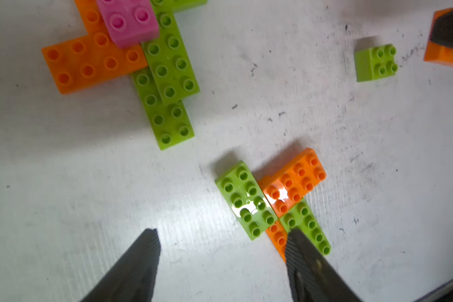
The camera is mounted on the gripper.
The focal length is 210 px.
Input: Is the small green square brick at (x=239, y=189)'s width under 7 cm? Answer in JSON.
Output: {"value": true}
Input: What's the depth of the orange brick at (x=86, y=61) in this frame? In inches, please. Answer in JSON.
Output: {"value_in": 5.9}
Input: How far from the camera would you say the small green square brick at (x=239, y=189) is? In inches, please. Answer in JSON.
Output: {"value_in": 7.3}
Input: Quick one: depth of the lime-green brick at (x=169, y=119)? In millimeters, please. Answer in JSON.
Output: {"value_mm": 173}
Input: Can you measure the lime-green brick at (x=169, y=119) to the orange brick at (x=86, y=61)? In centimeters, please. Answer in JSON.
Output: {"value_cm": 7.0}
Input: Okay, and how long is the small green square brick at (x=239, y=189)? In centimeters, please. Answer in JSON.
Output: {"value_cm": 6.4}
